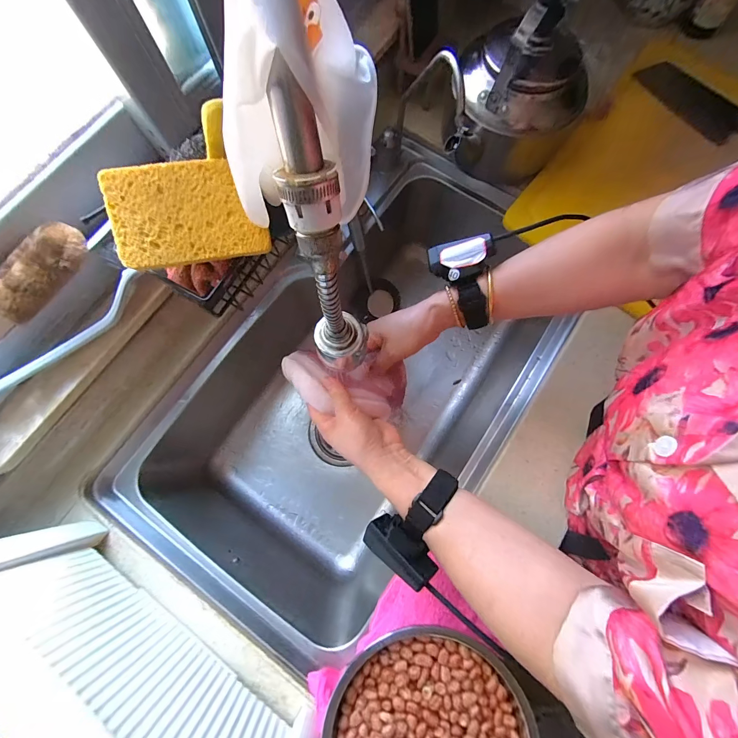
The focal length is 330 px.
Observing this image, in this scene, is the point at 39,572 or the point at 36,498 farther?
the point at 36,498

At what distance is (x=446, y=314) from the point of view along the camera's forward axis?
36.1cm

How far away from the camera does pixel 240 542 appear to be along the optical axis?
0.519 metres

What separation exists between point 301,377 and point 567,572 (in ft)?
0.989

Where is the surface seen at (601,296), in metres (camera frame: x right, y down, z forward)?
(0.213, -0.067, 0.301)

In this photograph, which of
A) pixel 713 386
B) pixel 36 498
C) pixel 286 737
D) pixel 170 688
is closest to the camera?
pixel 713 386

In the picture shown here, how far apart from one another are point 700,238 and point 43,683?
0.555m

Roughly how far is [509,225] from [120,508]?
2.242ft

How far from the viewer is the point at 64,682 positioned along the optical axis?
238 millimetres

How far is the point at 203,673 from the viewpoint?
333 mm

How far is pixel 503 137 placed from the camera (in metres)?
0.431

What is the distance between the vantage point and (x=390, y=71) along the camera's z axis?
524 millimetres

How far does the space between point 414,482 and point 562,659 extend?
0.150 meters

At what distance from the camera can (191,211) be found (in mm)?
246

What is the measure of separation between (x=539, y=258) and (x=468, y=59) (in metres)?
0.375

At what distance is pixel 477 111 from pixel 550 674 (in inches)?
23.09

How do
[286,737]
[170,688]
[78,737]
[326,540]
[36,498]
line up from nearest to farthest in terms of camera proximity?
[78,737], [170,688], [286,737], [36,498], [326,540]

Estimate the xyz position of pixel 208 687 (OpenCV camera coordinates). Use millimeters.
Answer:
(-158, 313, 322)

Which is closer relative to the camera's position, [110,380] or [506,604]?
[506,604]

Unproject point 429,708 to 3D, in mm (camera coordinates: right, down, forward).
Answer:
(59, 329, 317)

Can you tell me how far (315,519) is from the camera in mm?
632

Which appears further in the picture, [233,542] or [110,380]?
[233,542]

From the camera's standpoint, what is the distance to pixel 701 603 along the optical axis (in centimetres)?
16.4
